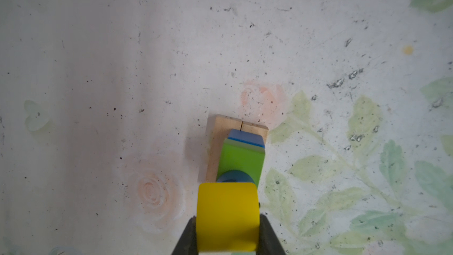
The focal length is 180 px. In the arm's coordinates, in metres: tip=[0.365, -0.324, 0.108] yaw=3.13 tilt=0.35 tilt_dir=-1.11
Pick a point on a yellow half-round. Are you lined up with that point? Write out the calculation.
Yellow half-round: at (227, 217)
Where the gripper would land: (226, 229)
Gap right in the picture ≈ 0.002 m
Gap up in the picture ≈ 0.013 m
Picture right, in the arm's axes = (cos(yaw), sin(yaw)) = (cos(3.13), sin(3.13)) = (-1.000, 0.012)
Picture up, in the arm's axes = (-sin(yaw), cos(yaw)) = (-0.012, -1.000)
Move = gap right · picture right + gap up · picture up = 0.002 · (-1.000, 0.012) + 0.013 · (-0.012, -1.000) = (-0.002, -0.013) m
Goal = tip + move = (0.365, -0.324) + (-0.002, -0.013) = (0.363, -0.337) m
Distance to move = √((-0.002)² + (-0.013)²) = 0.013 m
Lined up (within 0.02 m)? 0.013 < 0.02, so yes
